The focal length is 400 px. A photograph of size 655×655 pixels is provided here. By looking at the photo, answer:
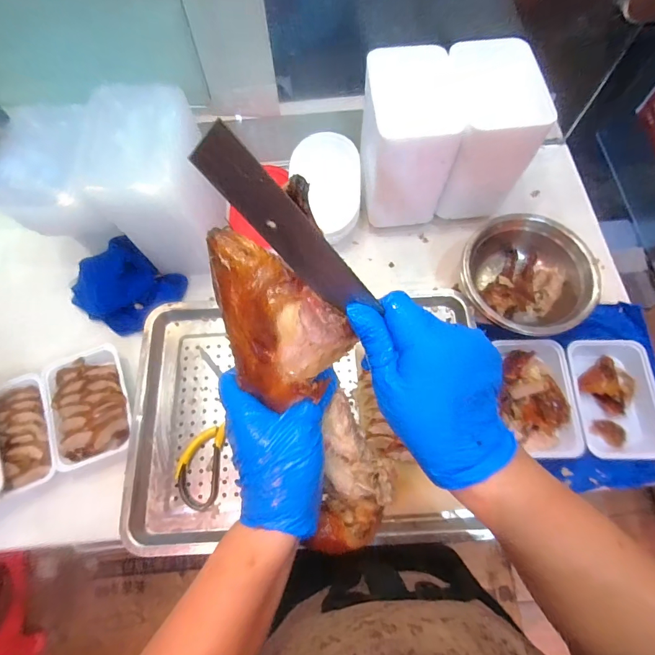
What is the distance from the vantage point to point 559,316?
60.2 centimetres

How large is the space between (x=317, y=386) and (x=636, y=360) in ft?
1.762

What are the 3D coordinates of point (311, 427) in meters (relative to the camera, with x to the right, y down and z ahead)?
(-0.011, 0.071, 0.281)

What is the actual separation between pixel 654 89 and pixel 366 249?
1502 millimetres

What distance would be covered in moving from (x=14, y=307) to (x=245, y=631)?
2.247 feet

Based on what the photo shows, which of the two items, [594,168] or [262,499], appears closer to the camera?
[262,499]

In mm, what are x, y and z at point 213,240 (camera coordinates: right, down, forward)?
(-81, -62, 285)

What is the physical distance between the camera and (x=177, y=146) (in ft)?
1.829

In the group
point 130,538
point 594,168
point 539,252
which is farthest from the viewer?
point 594,168

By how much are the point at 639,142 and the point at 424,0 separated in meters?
1.354

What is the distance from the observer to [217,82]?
0.555m

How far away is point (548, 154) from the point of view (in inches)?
28.48

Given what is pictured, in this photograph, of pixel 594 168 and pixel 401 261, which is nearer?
pixel 401 261

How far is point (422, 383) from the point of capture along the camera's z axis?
24.3cm

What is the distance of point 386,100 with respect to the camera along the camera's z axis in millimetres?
528

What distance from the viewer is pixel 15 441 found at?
56.7 cm

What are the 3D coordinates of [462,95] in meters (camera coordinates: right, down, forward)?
(0.180, -0.309, 0.530)

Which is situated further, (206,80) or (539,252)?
(539,252)

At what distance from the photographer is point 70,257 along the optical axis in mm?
716

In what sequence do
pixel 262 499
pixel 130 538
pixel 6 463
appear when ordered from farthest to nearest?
pixel 6 463, pixel 130 538, pixel 262 499

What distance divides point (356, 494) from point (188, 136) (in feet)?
1.686

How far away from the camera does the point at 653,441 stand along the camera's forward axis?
53.9 centimetres

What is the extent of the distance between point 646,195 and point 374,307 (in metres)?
1.741
